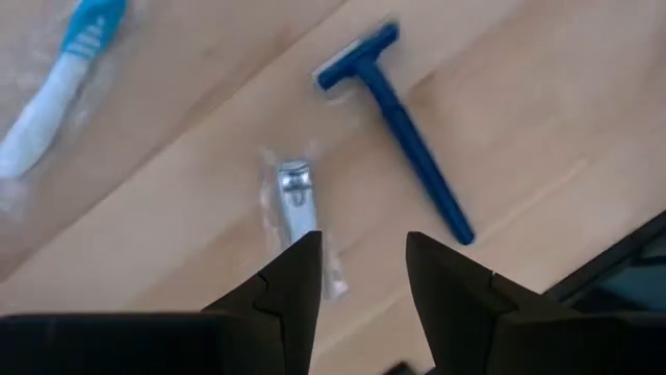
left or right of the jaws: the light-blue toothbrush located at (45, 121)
Left, as far as I can tell.
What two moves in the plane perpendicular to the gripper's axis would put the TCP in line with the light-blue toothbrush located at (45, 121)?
It's 12.8cm to the left and 3.6cm up.
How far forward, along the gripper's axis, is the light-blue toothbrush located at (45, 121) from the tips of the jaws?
Looks like 4.0cm.
